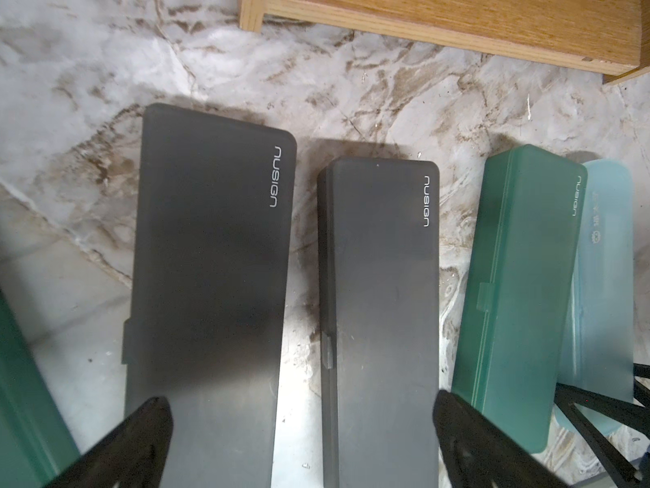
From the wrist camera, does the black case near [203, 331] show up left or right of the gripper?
left

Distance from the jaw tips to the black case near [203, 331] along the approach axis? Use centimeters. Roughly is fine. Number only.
3

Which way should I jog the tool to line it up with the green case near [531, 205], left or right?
right

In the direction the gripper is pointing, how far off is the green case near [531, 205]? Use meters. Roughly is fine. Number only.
0.11

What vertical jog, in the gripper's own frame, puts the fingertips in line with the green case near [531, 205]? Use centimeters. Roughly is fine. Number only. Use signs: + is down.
-3

